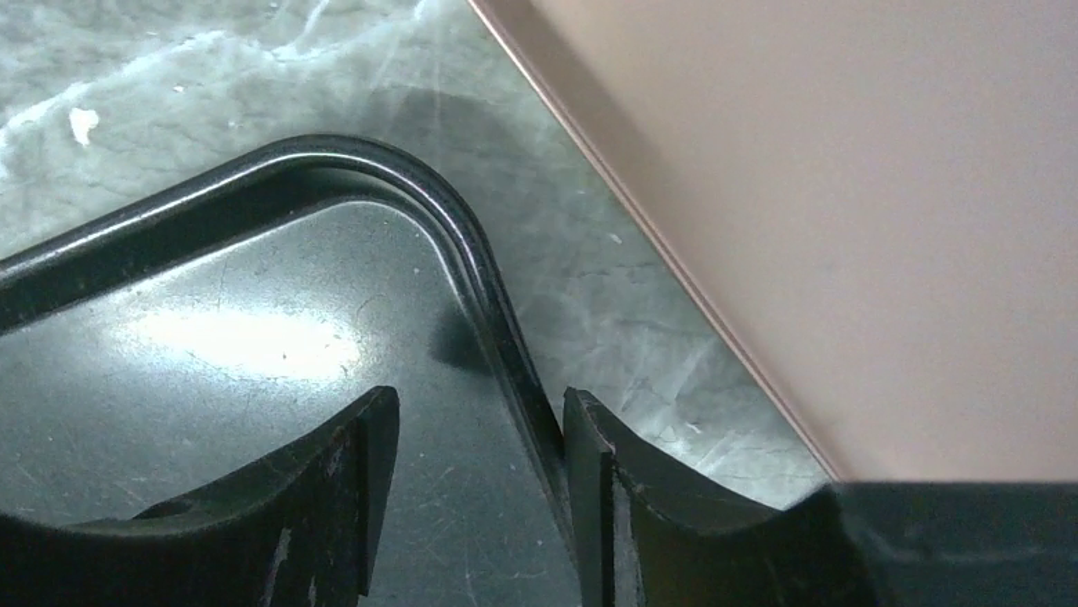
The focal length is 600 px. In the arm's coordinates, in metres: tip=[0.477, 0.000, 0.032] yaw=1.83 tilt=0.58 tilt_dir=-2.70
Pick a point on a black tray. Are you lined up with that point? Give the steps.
Black tray: pixel (140, 353)
Where the gripper would land: (491, 375)
Error right in the picture ≈ -0.106 m
Error up in the picture ≈ 0.003 m
Picture right, in the arm's axes = (cos(yaw), sin(yaw)) = (cos(1.83), sin(1.83)) = (-0.256, 0.967)
Picture up, in the arm's axes = (-sin(yaw), cos(yaw)) = (-0.967, -0.256)
Move = error right · picture right + error up · picture up = -0.106 · (-0.256, 0.967) + 0.003 · (-0.967, -0.256) = (0.024, -0.103) m
New position = tip + move = (0.477, 0.000) + (0.024, -0.103) = (0.501, -0.103) m
Length of the move = √(0.024² + (-0.103)²) = 0.106 m
Lined up (within 0.02 m)? 0.106 ≥ 0.02, so no
